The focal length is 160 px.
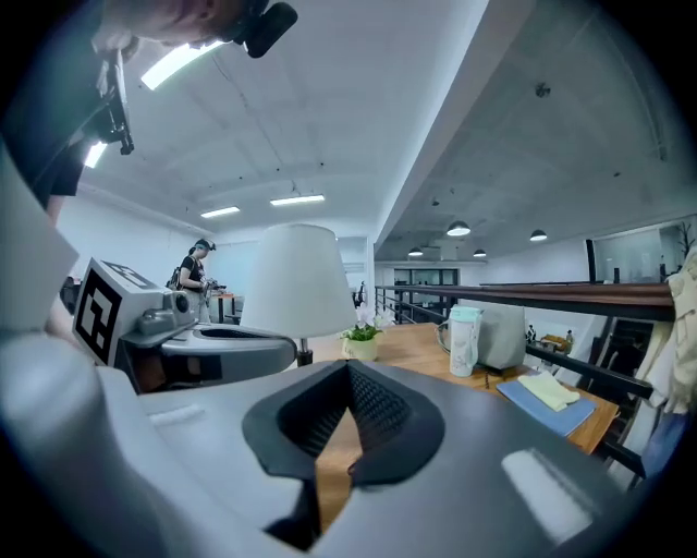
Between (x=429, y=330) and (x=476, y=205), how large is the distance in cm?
483.4

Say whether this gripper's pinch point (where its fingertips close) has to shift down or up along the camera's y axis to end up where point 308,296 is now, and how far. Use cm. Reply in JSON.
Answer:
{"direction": "up", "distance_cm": 2.8}

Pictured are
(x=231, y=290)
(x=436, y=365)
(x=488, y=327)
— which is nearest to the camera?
(x=488, y=327)

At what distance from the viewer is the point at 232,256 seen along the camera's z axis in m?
4.406

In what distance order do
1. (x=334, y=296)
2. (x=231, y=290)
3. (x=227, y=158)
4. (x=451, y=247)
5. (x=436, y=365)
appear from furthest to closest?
(x=451, y=247)
(x=231, y=290)
(x=227, y=158)
(x=436, y=365)
(x=334, y=296)

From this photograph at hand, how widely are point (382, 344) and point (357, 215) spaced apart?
4.013 m

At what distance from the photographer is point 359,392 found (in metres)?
0.091

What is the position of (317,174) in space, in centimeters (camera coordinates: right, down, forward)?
(-75.4, -239.1, 341.7)

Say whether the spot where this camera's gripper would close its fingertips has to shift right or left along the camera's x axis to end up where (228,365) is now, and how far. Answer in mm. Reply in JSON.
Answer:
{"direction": "left", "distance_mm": 76}

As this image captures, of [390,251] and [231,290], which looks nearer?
[231,290]

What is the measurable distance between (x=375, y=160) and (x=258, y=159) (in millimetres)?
2450

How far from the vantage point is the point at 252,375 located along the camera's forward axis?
3.95 inches

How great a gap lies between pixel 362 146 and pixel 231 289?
493.9 cm

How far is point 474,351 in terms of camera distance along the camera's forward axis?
348 mm

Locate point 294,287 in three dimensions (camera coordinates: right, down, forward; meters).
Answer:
(-0.075, 0.012, 0.216)

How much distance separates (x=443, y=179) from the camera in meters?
3.048

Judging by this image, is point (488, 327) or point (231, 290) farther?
point (231, 290)

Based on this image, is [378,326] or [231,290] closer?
[378,326]

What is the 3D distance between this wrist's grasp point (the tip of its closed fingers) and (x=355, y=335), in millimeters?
433

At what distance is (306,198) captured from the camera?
10.698ft

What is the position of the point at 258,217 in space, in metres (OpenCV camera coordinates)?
(-2.927, -1.950, 4.718)

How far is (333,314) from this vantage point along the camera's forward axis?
231mm

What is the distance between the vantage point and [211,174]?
9.537 feet

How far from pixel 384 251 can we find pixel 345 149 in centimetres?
365.7

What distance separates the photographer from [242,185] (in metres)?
3.549

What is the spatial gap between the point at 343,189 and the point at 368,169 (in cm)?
94.3

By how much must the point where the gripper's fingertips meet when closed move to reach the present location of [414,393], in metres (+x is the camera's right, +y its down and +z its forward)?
(0.035, -0.003, -0.047)
